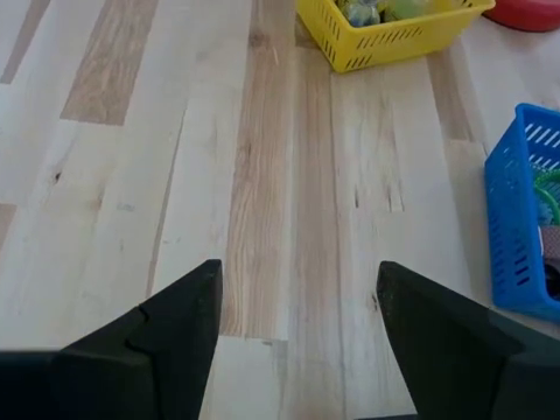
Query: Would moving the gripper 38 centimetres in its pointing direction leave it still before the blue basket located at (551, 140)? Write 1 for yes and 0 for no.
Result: 0
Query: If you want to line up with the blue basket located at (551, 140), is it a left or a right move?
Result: right
